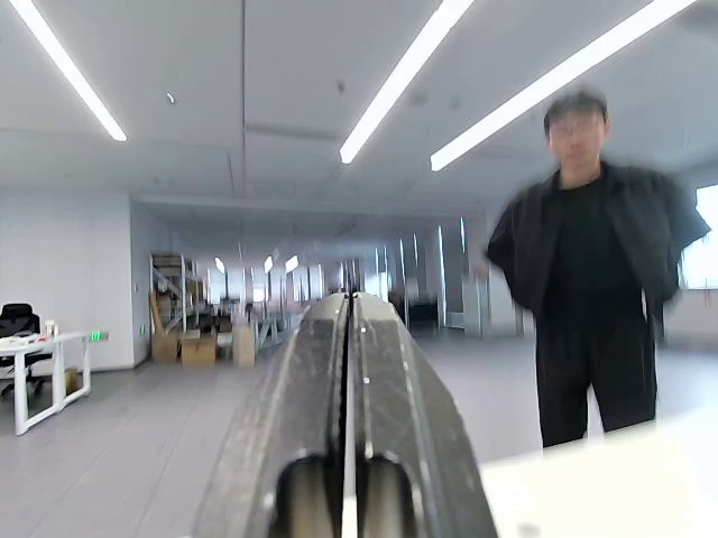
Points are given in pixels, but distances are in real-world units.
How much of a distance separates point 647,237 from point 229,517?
1311 mm

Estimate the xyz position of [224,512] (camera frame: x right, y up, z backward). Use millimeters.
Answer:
(-18, -31, -47)

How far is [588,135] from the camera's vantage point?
1.021 metres

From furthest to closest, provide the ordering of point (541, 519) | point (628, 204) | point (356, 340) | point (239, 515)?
point (628, 204) > point (541, 519) > point (356, 340) > point (239, 515)

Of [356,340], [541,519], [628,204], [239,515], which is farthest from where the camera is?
[628,204]

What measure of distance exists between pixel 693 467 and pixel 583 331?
0.653 m

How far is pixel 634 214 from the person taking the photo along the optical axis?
102.1cm

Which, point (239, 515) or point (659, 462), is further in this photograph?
point (659, 462)

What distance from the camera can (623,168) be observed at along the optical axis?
1.066 meters

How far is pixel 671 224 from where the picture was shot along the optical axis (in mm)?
1023

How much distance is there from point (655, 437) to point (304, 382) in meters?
0.922

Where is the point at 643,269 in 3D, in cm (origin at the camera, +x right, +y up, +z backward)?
(85.3, 5.1, -101.8)

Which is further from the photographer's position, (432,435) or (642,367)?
(642,367)

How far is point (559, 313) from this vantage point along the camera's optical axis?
120.8 cm

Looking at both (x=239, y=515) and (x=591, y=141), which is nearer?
(x=239, y=515)

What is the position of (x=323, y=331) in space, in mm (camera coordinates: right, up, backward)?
(-7, -10, -73)

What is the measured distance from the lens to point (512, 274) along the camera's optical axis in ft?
4.406

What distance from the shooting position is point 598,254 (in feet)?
3.588

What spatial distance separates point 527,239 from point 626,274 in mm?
309

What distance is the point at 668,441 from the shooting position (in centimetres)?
66.9

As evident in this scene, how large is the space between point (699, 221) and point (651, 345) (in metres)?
0.412

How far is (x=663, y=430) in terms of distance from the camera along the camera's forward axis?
28.13 inches

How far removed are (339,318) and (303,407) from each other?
2.3 cm
